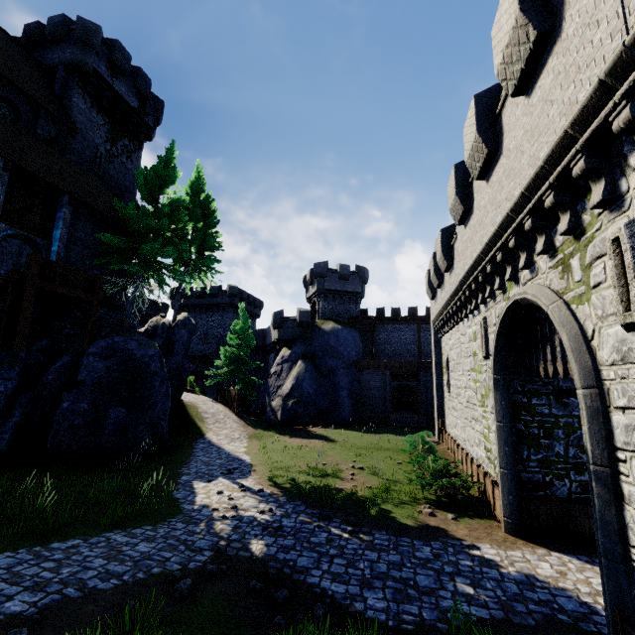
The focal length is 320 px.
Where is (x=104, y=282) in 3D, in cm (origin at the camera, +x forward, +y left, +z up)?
(1989, 1333, 221)

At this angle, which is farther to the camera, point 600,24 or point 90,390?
point 90,390

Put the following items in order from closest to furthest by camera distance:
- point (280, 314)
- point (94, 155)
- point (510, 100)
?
point (510, 100) → point (94, 155) → point (280, 314)

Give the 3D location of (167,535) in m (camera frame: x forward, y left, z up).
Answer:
(8.59, 4.07, -5.89)

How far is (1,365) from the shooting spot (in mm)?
13359

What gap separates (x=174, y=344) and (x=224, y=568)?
1761 cm

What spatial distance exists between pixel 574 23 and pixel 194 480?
16.8m

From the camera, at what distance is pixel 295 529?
9312 millimetres

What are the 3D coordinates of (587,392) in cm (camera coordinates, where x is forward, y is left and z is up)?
(529, -450, -125)

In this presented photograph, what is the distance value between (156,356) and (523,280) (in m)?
16.5

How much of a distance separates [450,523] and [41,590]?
1013 cm

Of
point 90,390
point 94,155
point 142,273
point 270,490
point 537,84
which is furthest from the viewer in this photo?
point 94,155

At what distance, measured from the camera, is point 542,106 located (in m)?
5.96

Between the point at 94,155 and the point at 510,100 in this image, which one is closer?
the point at 510,100

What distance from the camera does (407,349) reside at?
3741cm

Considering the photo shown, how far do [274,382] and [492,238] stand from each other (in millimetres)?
26545

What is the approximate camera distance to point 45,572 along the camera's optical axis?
6.13 meters

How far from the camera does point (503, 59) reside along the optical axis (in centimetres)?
652

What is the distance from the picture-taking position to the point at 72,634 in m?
4.73

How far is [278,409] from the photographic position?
29.7 m

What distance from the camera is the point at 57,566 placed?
6.44 meters

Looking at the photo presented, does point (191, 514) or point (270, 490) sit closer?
point (191, 514)

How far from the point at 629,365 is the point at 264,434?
852 inches
